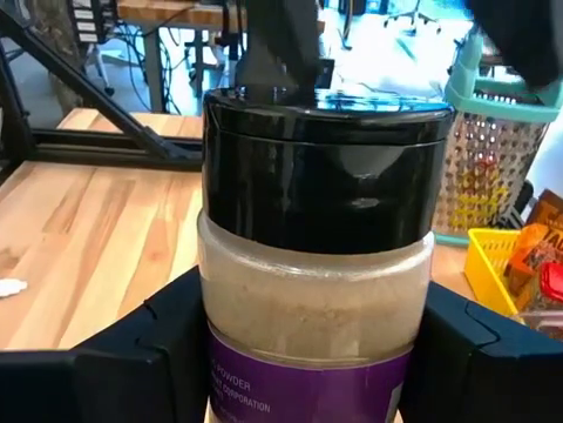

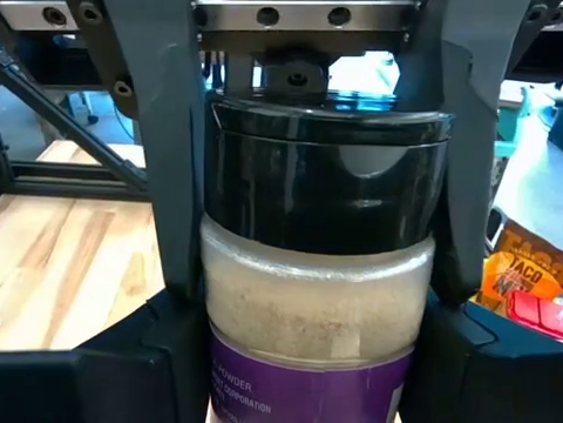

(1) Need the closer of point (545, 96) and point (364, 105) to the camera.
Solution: point (364, 105)
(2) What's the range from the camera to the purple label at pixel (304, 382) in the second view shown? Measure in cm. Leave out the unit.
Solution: 6.5
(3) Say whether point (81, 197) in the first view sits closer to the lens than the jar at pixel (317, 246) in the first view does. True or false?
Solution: False
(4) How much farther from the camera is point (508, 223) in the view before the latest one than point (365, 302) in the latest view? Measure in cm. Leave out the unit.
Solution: 44.2
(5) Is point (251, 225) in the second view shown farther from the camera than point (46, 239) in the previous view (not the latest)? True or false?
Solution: False
